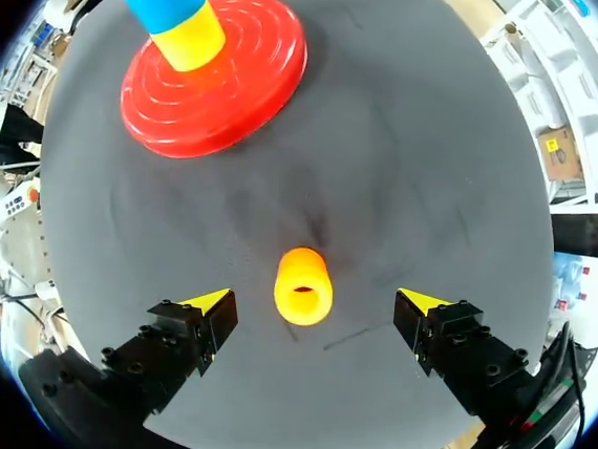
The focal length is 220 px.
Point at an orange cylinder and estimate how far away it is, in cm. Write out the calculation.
Pixel: (304, 291)
Endpoints: (275, 286), (332, 286)
Size in the image = 332 - 275 = 57 px
Physical size ≈ 2.6 cm
Distance = focal length · physical size / size in the image = 220 · 2.6 / 57 = 10.0 cm
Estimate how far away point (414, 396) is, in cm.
15.4
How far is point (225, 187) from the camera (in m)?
0.142
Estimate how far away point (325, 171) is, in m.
0.148
